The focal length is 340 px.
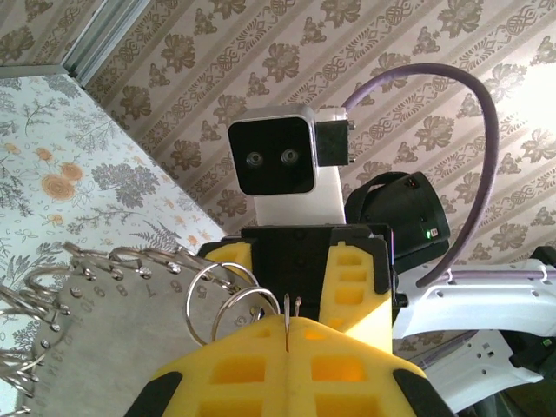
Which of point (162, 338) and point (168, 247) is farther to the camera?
point (168, 247)

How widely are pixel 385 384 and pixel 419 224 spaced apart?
0.20 metres

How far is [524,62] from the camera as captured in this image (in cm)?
56.6

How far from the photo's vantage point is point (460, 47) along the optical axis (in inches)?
22.36

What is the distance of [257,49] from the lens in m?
0.61

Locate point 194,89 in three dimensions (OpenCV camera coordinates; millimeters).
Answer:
(-168, -231, 653)

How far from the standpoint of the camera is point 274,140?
167 millimetres

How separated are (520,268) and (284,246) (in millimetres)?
289

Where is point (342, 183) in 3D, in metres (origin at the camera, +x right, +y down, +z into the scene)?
(0.126, -0.052, 0.694)

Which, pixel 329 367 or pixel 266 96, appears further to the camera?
pixel 266 96

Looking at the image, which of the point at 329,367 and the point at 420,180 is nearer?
the point at 329,367

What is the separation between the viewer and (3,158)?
405mm

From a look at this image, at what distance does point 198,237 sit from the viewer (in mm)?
610

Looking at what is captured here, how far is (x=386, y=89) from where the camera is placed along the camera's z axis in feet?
2.00

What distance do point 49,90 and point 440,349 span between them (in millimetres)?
971

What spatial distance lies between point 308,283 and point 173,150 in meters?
0.60

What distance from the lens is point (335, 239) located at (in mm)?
162

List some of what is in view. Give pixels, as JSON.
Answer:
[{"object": "keyring", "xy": [192, 295]}]
